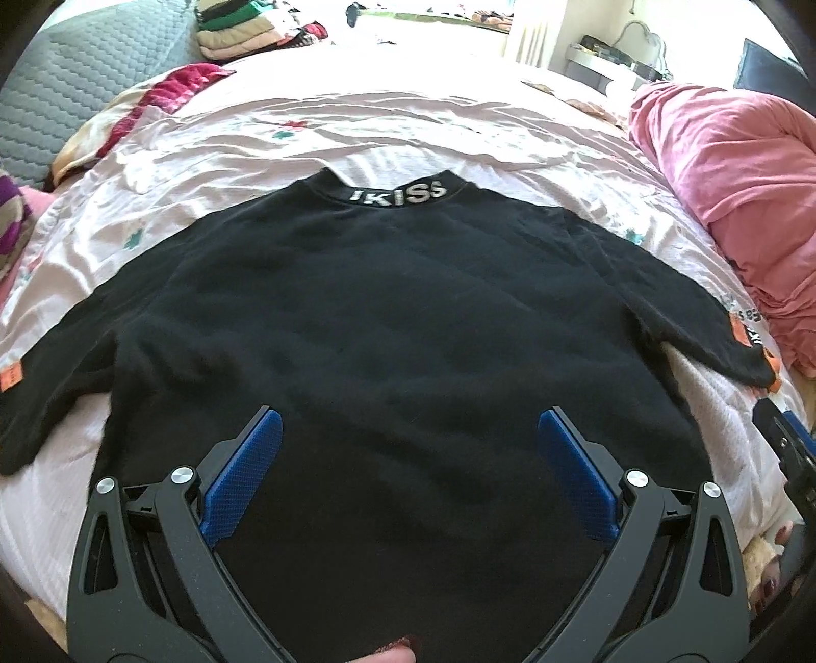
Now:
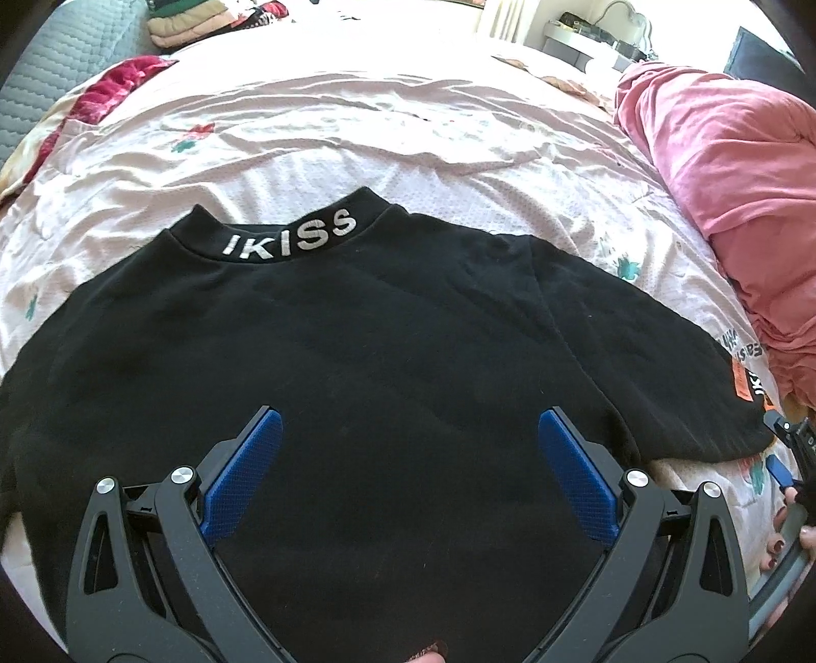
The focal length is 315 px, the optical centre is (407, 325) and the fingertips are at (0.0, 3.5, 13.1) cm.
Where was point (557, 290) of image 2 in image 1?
[582, 239]
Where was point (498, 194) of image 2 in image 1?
[537, 184]
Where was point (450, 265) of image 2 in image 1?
[509, 219]
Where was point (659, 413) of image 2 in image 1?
[668, 320]
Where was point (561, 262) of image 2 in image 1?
[584, 225]
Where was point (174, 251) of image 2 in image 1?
[310, 194]
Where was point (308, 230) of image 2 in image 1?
[415, 190]
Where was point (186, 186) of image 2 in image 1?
[302, 159]
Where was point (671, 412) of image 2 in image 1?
[679, 325]
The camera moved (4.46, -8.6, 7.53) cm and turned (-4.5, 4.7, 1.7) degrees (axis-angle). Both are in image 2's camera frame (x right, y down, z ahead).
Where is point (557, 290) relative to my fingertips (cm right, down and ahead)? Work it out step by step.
In image 1: (582, 239)
Lens distortion: too large to triangulate
Depth ≈ 19.7 cm
Right of the camera ≈ 10.3 cm
Down from the camera ≈ -2.4 cm
From the fingertips = (right, down, depth) - fingertips = (10.3, -2.4, 19.7) - (0.0, 3.5, 13.1) = (10.3, -5.9, 6.6) cm
Between the fingers? no
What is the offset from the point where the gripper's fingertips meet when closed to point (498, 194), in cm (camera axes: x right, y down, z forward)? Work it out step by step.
In image 1: (537, 184)
Lens distortion: too large to triangulate
Depth ≈ 25.6 cm
Right of the camera ≈ 8.1 cm
Down from the camera ≈ -11.7 cm
From the fingertips = (right, down, depth) - fingertips = (8.1, -11.7, 25.6) - (0.0, 3.5, 13.1) = (8.1, -15.2, 12.5) cm
Between the fingers? no
